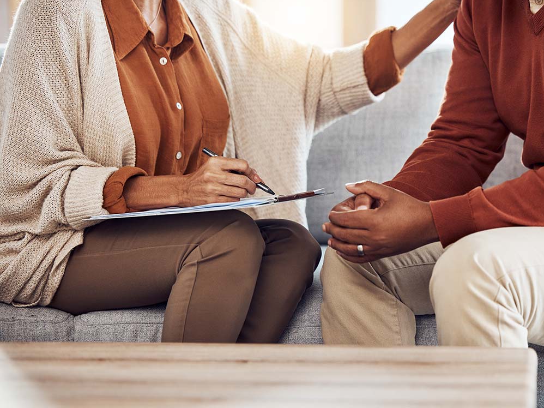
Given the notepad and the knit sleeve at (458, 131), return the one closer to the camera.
the notepad
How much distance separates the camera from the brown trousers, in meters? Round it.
1.7 m
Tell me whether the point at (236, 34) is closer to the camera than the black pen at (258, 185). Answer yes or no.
no
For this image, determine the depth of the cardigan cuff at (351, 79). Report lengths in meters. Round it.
2.1 m
